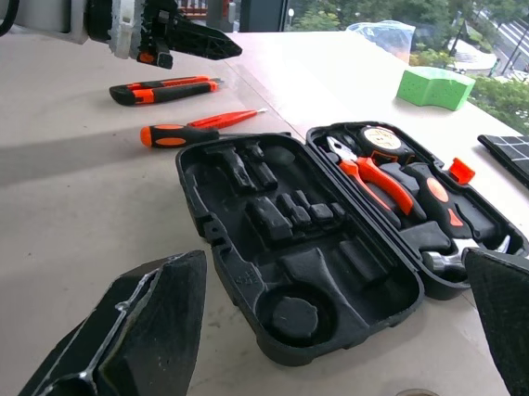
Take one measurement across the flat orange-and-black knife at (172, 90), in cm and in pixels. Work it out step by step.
Physical span ≈ 14.6 cm
Edges: (112, 97), (219, 85)
Span in pixels = √((219 - 112)² + (97 - 85)²) = 108 px
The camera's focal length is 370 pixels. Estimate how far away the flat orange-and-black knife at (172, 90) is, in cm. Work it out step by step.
Distance from the camera = focal length × physical span / span in pixels = 370 × 14.6 / 108 = 50.0 cm
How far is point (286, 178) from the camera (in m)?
0.39
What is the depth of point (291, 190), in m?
0.37
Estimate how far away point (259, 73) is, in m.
0.61
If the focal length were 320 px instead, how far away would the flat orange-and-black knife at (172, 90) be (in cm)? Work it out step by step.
Distance from the camera = focal length × physical span / span in pixels = 320 × 14.6 / 108 = 43.3 cm
